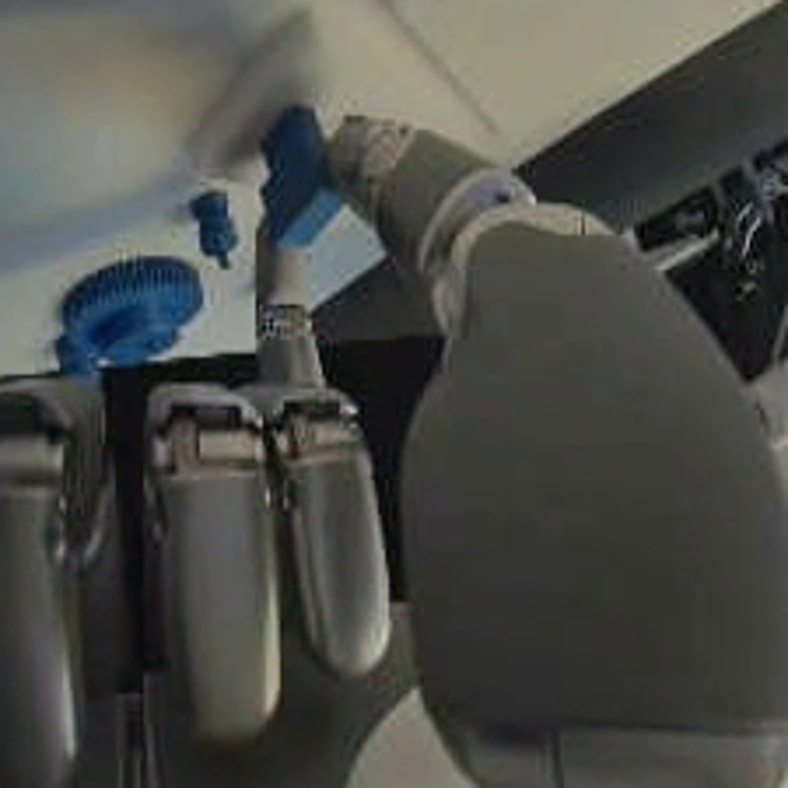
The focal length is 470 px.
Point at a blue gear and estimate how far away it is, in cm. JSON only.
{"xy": [134, 306], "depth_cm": 17.9}
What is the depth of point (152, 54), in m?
0.097
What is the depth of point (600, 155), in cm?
29.2
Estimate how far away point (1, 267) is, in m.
0.133
